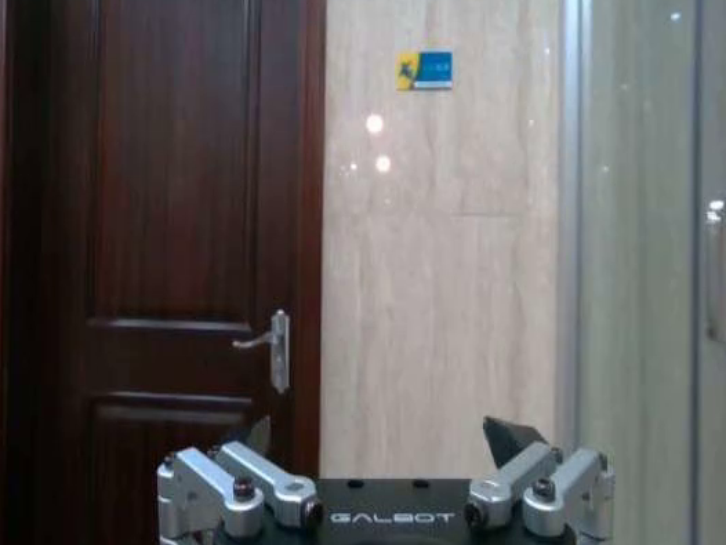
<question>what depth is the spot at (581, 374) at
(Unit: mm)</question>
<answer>I'd estimate 933 mm.</answer>
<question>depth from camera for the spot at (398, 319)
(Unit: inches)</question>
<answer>38.1 in or so.</answer>
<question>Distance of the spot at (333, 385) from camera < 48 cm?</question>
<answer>Nope</answer>
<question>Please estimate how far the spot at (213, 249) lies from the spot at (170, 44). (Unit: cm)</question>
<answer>About 40.2 cm apart.</answer>
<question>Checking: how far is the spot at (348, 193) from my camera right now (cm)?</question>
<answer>The spot at (348, 193) sits about 97.4 cm away.</answer>
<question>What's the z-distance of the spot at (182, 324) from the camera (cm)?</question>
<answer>Close to 109.9 cm.</answer>
